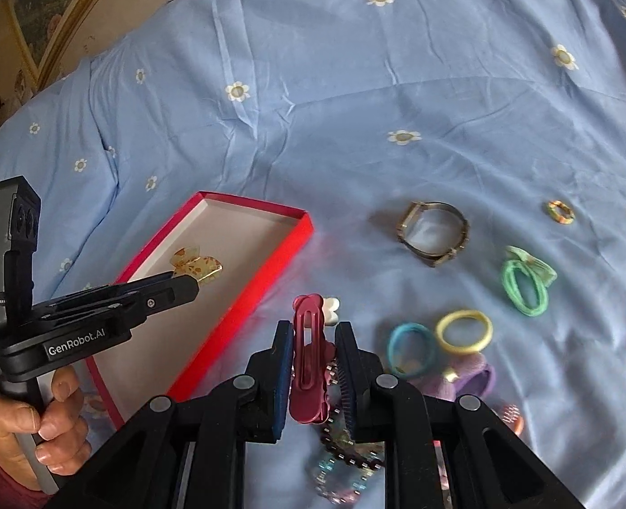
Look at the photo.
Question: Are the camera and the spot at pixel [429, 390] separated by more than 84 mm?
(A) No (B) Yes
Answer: (B) Yes

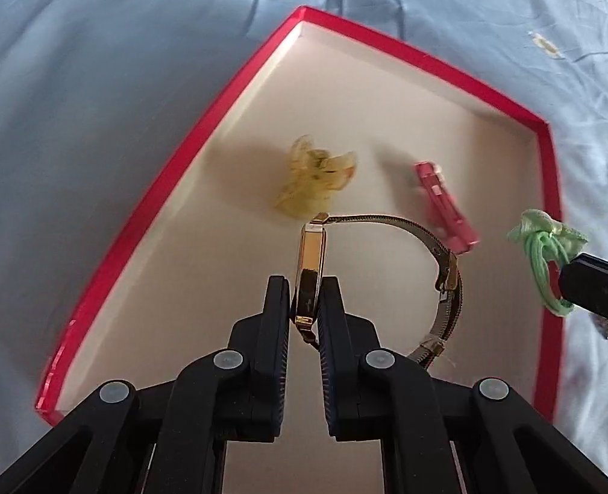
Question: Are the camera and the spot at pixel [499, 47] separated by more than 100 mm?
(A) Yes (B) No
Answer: (A) Yes

